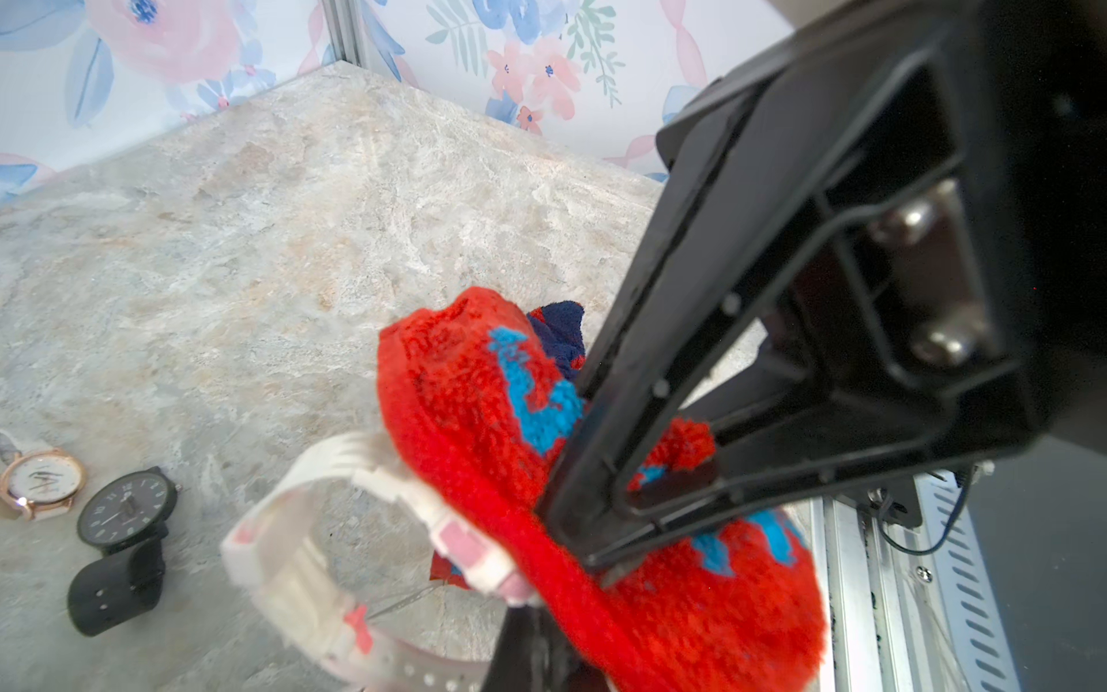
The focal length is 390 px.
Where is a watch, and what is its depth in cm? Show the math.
Location: (121, 522)
Opposite edges: (107, 628), (133, 472)
Span in pixels = sqrt((133 - 107)^2 + (628 - 472)^2) = 158 px
Actual span: about 8.2 cm
Distance from the camera = focal length * actual span / span in pixels = 390 * 8.2 / 158 = 20.2 cm
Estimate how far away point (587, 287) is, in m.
0.39
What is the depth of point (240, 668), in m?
0.19
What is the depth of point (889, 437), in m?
0.06
